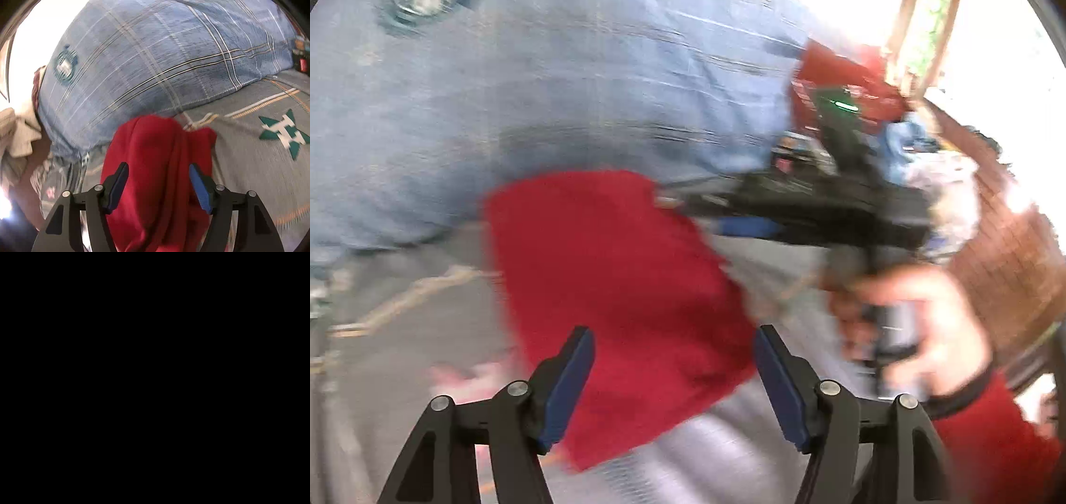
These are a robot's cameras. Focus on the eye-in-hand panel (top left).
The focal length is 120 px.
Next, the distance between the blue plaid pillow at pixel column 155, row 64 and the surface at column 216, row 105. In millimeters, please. 153 millimeters or so.
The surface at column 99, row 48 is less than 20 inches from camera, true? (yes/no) yes
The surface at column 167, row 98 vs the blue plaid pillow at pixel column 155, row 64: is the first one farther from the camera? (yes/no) yes
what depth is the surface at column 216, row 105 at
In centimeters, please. Its depth is about 22.0 centimeters.
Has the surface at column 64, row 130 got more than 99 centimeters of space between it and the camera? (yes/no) no
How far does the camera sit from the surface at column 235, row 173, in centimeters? Around 12.3 centimeters.
